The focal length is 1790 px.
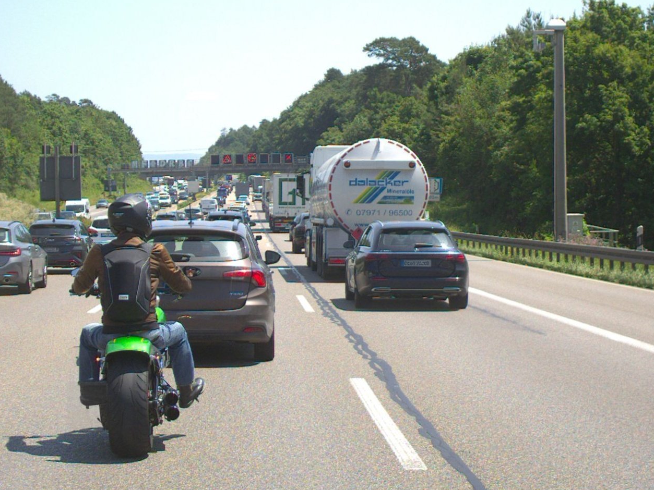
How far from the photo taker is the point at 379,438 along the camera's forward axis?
1242 cm

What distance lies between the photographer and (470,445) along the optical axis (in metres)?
12.0

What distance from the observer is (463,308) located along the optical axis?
96.1 feet

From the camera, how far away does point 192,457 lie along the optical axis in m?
11.3

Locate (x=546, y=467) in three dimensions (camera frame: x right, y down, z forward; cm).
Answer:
(135, 136, 1110)

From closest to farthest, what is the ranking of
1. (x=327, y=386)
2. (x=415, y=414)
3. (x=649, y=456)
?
(x=649, y=456), (x=415, y=414), (x=327, y=386)

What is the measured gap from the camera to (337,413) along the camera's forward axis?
14.0 meters

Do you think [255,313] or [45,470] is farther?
[255,313]

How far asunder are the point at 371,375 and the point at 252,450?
5694 mm

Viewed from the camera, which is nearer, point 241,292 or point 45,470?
point 45,470

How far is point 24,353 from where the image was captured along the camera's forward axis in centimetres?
1956

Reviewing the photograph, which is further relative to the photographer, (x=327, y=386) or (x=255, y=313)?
(x=255, y=313)

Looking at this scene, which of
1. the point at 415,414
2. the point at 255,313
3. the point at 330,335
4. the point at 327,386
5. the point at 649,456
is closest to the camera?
the point at 649,456

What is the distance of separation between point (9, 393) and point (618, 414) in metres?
5.13

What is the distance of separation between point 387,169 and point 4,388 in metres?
26.5

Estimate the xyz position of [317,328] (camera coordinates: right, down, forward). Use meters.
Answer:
(-0.14, 1.14, 24.37)

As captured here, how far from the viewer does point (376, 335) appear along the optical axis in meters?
22.8

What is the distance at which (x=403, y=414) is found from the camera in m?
13.8

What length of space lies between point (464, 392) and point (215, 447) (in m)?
4.37

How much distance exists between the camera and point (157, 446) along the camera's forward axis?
10.7 meters

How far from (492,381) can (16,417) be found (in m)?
5.10

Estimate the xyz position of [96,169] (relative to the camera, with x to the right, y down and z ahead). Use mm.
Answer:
(-10253, -3355, 79379)

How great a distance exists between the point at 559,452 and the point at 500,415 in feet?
6.84
